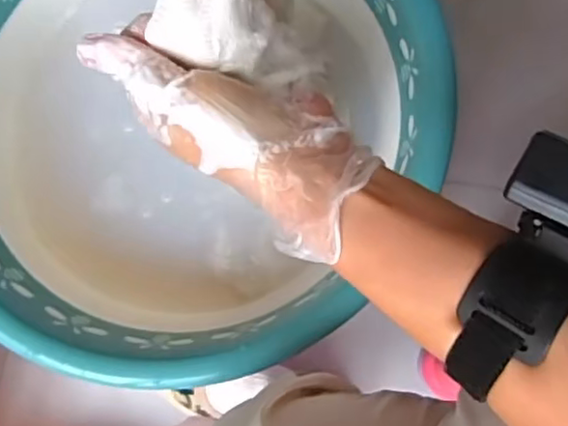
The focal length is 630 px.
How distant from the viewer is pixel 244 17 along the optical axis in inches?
10.89

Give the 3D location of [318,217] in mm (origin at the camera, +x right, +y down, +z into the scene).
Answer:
(14, 2, 258)

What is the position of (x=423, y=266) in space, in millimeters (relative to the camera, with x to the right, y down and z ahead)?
(56, 21, 251)

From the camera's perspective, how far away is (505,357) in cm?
23.2

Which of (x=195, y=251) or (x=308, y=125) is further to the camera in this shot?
(x=195, y=251)

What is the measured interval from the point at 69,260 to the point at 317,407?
260mm

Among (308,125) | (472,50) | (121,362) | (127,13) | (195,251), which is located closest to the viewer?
(308,125)

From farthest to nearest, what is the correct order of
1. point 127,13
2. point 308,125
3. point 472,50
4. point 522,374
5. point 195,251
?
1. point 472,50
2. point 127,13
3. point 195,251
4. point 308,125
5. point 522,374

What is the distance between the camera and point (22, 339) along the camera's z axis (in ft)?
1.314

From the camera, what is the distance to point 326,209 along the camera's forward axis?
0.849 feet

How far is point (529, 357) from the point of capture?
227mm

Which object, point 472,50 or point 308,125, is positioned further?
point 472,50

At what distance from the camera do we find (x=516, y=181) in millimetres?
248

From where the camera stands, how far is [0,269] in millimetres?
431

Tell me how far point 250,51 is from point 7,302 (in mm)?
243

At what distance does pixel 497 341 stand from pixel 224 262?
0.275m

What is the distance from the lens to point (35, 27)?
51.4 cm

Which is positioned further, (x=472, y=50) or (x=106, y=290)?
(x=472, y=50)

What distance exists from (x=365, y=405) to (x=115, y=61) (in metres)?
0.214

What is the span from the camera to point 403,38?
43.8 cm

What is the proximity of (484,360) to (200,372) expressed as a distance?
20.6 cm

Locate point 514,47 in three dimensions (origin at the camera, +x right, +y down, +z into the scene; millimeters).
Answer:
(342, -245, 903)

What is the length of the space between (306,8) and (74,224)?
0.842 feet
